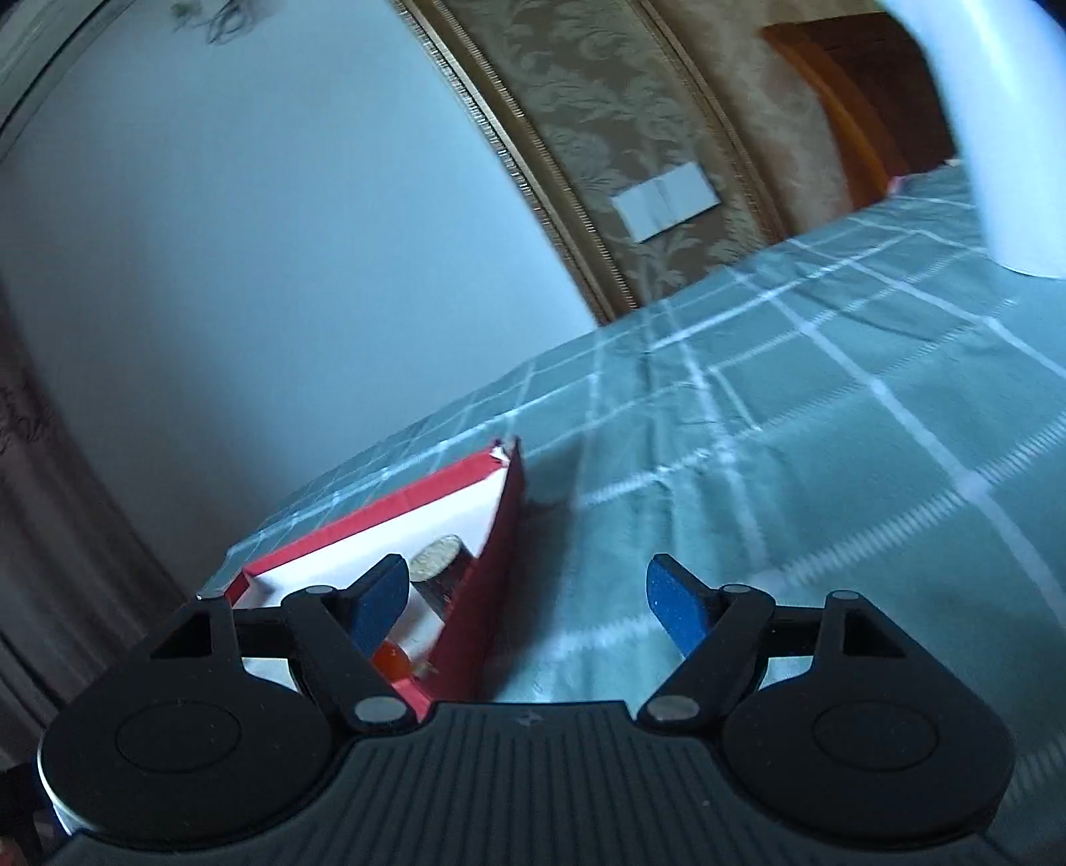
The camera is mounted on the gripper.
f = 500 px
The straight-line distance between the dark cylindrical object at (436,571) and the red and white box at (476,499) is 117 mm.
